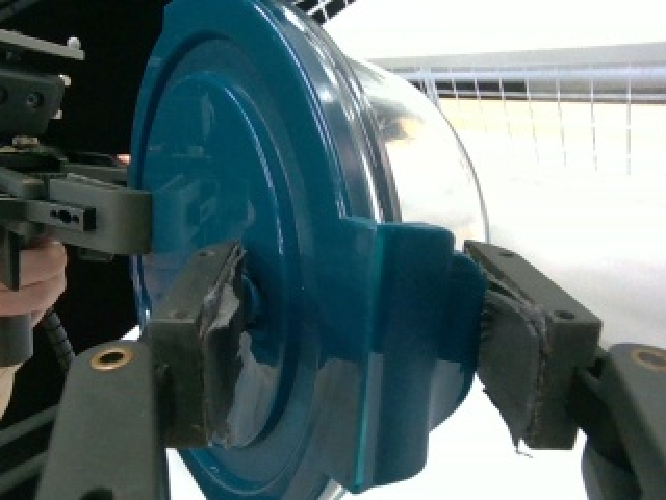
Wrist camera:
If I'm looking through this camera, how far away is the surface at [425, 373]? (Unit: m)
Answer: 0.072 m.
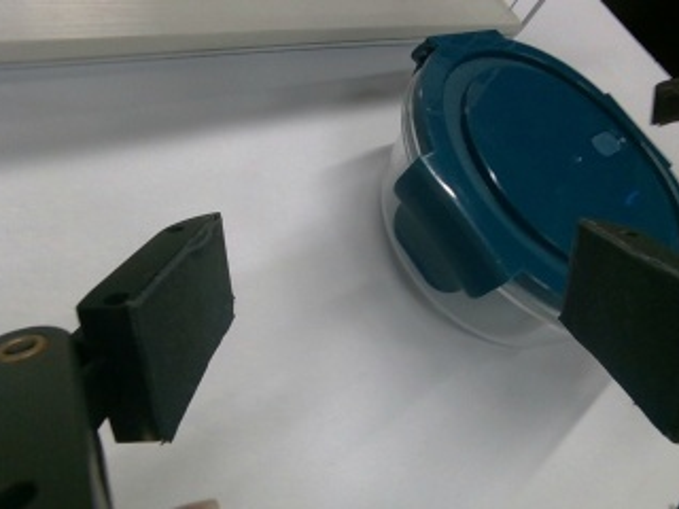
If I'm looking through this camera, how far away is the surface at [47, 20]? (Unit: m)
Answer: 0.190 m.
